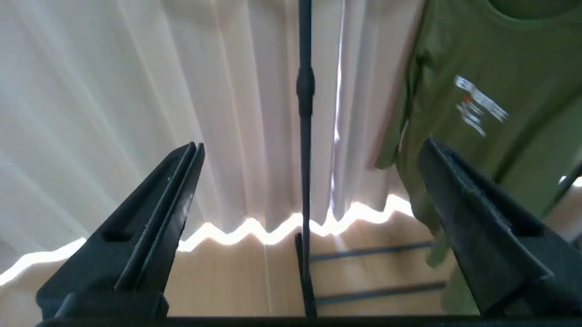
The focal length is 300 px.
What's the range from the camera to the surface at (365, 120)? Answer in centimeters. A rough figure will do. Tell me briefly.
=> Its depth is about 82 centimeters.
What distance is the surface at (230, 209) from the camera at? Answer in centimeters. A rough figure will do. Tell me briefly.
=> About 105 centimeters from the camera.
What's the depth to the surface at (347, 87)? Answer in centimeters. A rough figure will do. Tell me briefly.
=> About 72 centimeters from the camera.
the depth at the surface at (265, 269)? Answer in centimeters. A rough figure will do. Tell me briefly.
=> 109 centimeters from the camera.
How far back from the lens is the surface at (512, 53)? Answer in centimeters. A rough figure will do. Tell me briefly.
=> It's 40 centimeters away.
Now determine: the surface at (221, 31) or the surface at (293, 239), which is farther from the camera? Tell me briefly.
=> The more distant is the surface at (293, 239).
